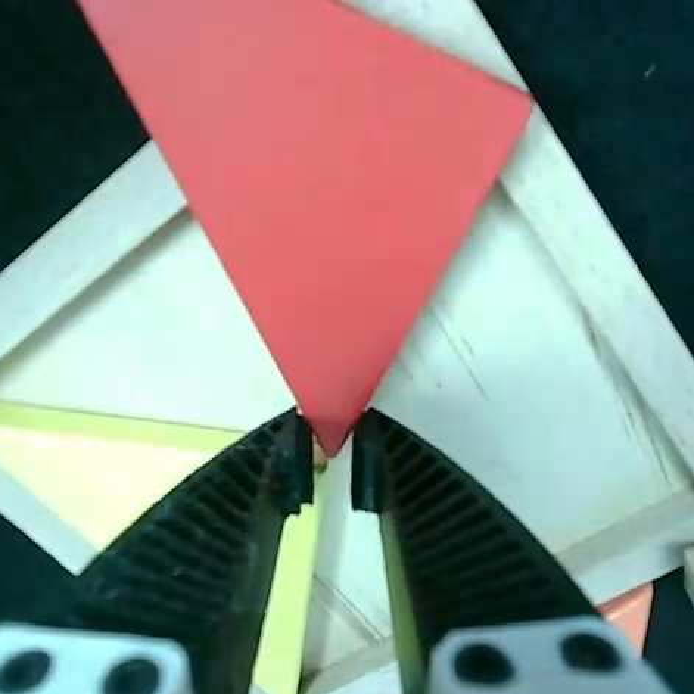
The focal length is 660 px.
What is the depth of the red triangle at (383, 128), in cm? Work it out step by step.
Real size: about 4.8 cm
Endpoints: (205, 228), (483, 74)
Apparent size = sqrt((483 - 205)^2 + (228 - 74)^2) = 318 px
Distance = focal length * real size / apparent size = 660 * 4.8 / 318 = 10.0 cm
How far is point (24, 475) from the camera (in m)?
0.132
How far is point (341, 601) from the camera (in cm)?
15.8
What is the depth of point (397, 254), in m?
0.108
